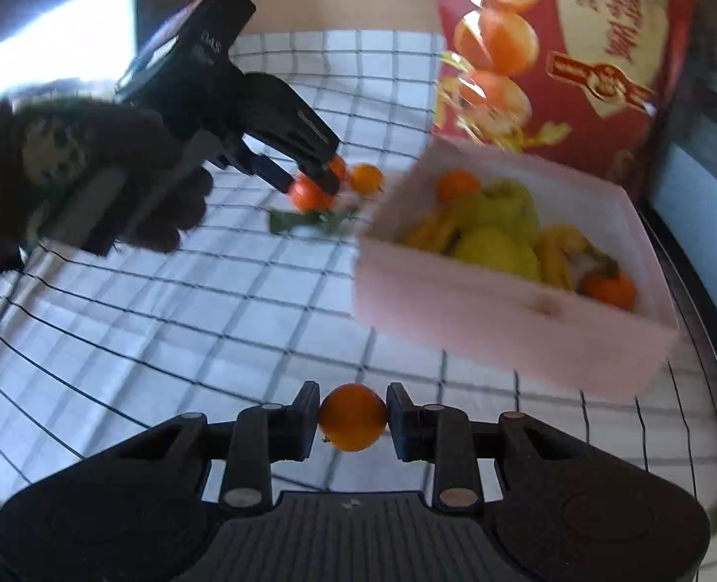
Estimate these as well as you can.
- From this vantage point, how far off is the pink box at pixel (x=494, y=316)? Use cm. Reply in plain English.
- As far as I can tell, the pink box at pixel (x=494, y=316) is 18.7 centimeters from the camera.
- What is the depth value of the spot at pixel (x=412, y=384)? Use cm. Reply in plain English.
- The camera depth at the spot at pixel (x=412, y=384) is 20.3 centimeters.
- What is the direct line distance between the spot at pixel (x=511, y=442) and the pink box at pixel (x=494, y=316)? Use cm. Reply in plain English.
- The real-world distance between the spot at pixel (x=511, y=442) and the pink box at pixel (x=494, y=316) is approximately 12.0 centimeters.
- The spot at pixel (x=532, y=173) — depth? Use cm. Reply in plain English.
- The spot at pixel (x=532, y=173) has a depth from the camera of 30.1 centimeters.
- Looking at this photo, what's the depth of the spot at pixel (x=141, y=354)? Use cm. Reply in plain English.
- Measured from the camera, the spot at pixel (x=141, y=354) is 21.6 centimeters away.
- Would you say the spot at pixel (x=412, y=533) lies more than 6.2 centimeters from where the camera is?
- no
- How much more depth does the spot at pixel (x=290, y=235) have than the spot at pixel (x=390, y=325)? Use cm. Reply in plain English.
- Relative to the camera, the spot at pixel (x=290, y=235) is deeper than the spot at pixel (x=390, y=325) by 8.8 centimeters.
- distance from camera to the spot at pixel (x=511, y=442)? Use cm. Reply in plain English.
- Measured from the camera, the spot at pixel (x=511, y=442) is 7.4 centimeters away.
